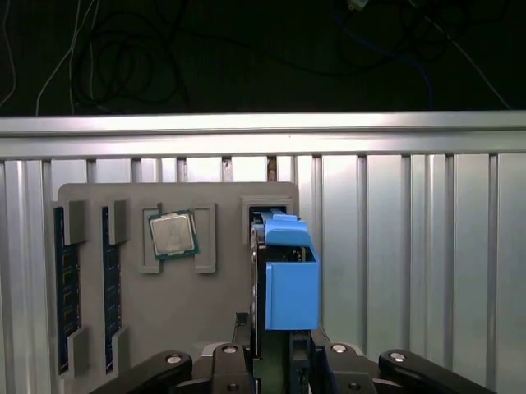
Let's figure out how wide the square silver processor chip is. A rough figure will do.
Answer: approximately 33 mm
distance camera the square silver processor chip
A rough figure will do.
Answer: approximately 267 mm
